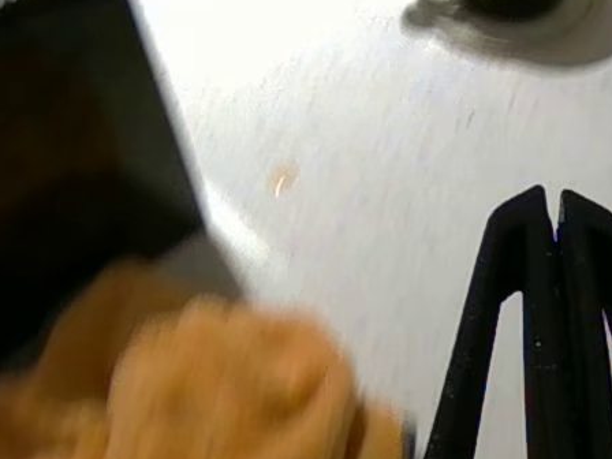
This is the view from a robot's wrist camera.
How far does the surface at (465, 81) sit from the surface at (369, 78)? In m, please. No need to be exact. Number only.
0.05

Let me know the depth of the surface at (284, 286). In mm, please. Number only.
418

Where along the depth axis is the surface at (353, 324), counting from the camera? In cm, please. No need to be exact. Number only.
40

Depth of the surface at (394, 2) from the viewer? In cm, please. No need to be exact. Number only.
53

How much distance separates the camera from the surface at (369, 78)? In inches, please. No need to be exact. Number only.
20

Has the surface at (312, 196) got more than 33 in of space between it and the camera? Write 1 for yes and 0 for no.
0

